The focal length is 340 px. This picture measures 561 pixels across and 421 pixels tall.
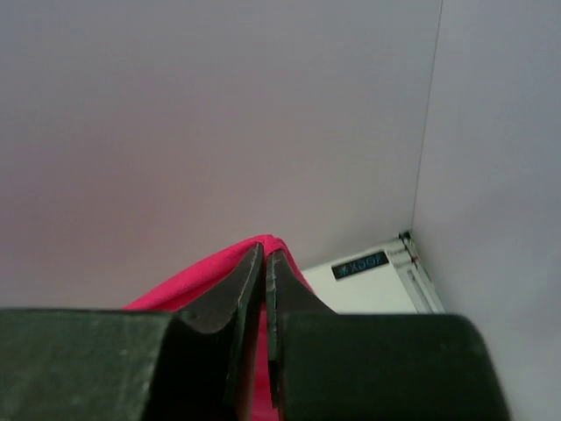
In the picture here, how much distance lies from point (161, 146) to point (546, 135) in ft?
1.35

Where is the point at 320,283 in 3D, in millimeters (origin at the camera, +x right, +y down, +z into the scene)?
(79, 136, 686)

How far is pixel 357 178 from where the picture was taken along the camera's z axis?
570 millimetres

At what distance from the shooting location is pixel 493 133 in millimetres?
359

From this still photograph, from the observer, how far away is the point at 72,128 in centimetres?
39.9

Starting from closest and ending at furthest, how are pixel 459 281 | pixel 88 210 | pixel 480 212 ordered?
pixel 480 212
pixel 88 210
pixel 459 281

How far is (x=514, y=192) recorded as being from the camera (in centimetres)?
35.4

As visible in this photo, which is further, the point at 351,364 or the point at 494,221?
the point at 494,221

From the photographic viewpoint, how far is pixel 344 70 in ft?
1.38

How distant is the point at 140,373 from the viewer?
1.18 inches

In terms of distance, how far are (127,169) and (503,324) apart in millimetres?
545

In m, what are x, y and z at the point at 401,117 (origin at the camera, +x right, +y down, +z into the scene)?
(0.175, -0.142, 0.494)

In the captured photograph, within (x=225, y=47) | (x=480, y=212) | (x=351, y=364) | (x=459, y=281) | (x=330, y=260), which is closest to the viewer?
(x=351, y=364)

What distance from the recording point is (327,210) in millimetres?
613

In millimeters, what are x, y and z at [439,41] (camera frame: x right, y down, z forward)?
(188, -206, 403)

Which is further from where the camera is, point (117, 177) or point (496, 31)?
point (117, 177)

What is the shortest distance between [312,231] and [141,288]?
0.35 m

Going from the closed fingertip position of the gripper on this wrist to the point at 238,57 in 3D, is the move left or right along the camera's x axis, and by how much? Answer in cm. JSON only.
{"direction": "left", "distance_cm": 4.1}

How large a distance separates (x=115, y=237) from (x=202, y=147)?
0.727 ft

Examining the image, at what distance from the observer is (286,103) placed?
0.44 meters

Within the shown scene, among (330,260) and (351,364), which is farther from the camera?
(330,260)

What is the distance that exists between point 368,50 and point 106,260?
0.52 metres

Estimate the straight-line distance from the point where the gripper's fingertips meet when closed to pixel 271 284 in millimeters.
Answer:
48

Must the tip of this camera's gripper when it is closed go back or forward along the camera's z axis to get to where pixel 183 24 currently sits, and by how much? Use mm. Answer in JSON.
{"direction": "forward", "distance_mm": 197}

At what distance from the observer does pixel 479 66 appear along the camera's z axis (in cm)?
34.8

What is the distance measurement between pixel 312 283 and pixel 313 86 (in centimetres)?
39.8

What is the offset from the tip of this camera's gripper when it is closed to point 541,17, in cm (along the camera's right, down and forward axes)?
(20.9, -17.0, 11.5)
